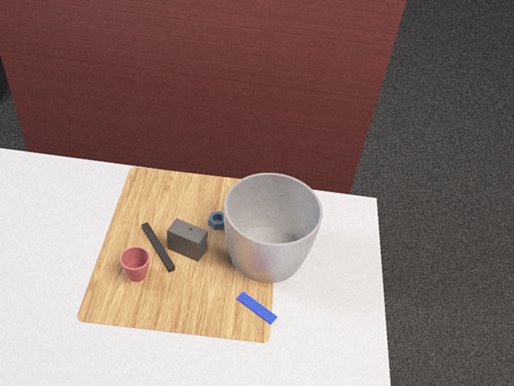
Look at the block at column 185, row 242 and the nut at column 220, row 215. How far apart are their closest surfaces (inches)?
1.9 inches.
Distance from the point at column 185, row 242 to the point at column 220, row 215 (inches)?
4.4 inches.
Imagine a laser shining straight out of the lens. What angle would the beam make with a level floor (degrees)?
45 degrees.
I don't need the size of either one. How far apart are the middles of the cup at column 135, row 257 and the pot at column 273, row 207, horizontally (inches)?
9.3 inches.
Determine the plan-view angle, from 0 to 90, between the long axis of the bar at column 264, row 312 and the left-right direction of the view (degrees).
39 degrees.
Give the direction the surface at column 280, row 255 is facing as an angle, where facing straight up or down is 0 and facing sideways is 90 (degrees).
86 degrees.
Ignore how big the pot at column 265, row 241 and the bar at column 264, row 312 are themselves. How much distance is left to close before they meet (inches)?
1.2 inches.
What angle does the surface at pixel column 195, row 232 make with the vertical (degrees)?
89 degrees.
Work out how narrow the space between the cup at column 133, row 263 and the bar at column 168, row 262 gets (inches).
1.2 inches.
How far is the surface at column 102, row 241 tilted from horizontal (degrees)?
7 degrees.
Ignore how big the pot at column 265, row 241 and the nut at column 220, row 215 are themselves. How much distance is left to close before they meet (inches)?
1.0 inches.
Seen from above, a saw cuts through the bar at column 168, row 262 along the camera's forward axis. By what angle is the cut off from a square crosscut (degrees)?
58 degrees.
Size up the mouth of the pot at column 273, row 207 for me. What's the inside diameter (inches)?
6.3 inches.
